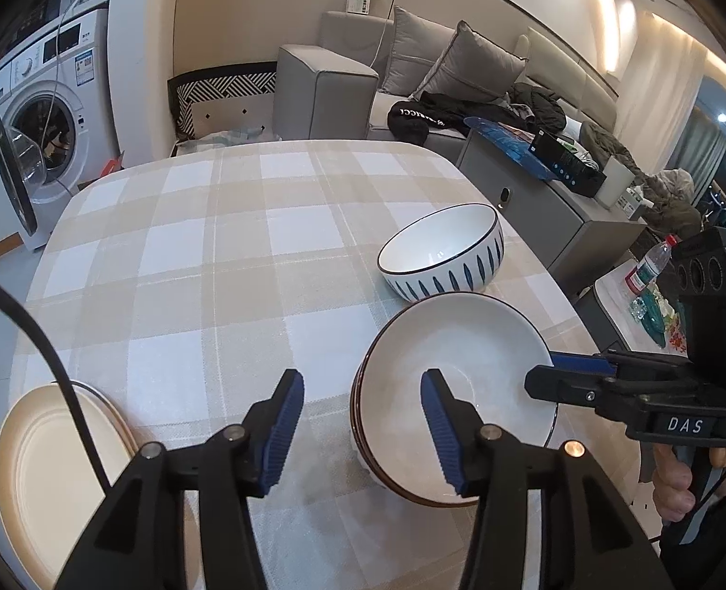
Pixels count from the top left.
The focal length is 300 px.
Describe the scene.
A table with a beige and white checked cloth holds bowls and pale round dishware, with black gripper fingers in the foreground. Another black gripper arm reaches in from the right, with a hand below it. Behind the table are a washing machine, a grey sofa with cushions, and some clothes and clutter.
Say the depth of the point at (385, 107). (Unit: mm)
922 mm
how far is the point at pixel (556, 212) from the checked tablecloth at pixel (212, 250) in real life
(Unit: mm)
650 mm
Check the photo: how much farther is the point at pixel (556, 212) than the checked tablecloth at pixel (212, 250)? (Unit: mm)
256 mm
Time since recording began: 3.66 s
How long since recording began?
It has been 3.66 seconds since recording began.
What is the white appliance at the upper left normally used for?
Washing clothes
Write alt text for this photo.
Black grippers work around white bowls on a checked tabletop in a living space.
